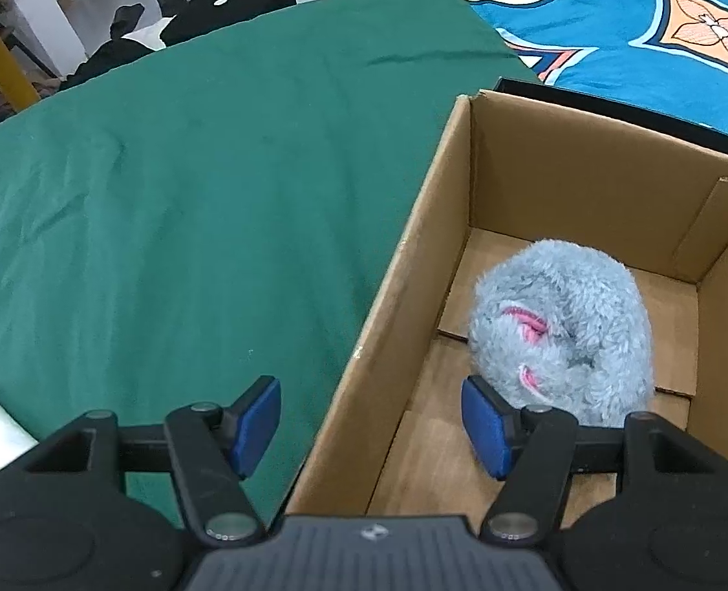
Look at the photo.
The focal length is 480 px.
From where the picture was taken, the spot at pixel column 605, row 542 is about 5.3 cm away.
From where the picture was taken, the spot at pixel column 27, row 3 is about 104.5 cm away.
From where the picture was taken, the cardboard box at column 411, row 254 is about 15.8 cm away.
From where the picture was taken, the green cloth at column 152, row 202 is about 35.2 cm away.
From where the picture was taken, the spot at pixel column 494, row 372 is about 17.2 cm away.
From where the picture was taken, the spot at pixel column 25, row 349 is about 30.8 cm away.
